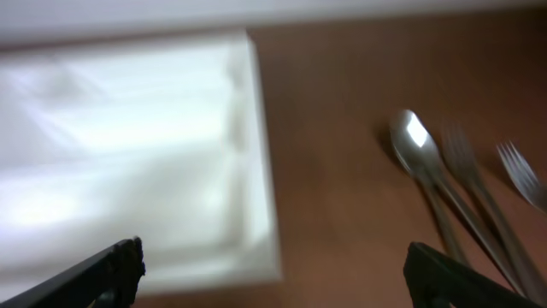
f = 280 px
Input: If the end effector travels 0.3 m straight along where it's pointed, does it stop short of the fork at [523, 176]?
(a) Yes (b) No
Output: b
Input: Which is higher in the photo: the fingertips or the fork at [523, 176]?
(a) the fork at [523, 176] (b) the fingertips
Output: a
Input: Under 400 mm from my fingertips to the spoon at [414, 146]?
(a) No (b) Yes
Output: b
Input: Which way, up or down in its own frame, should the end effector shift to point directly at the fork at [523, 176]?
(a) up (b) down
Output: b
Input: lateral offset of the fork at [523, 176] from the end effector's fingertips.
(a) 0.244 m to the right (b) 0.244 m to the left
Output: a
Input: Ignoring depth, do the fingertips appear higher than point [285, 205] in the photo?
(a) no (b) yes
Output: a
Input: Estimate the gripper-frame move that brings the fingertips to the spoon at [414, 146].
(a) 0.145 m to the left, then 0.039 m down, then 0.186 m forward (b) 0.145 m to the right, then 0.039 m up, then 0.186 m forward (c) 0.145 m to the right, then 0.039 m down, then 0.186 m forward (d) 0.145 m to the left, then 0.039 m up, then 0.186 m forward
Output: c
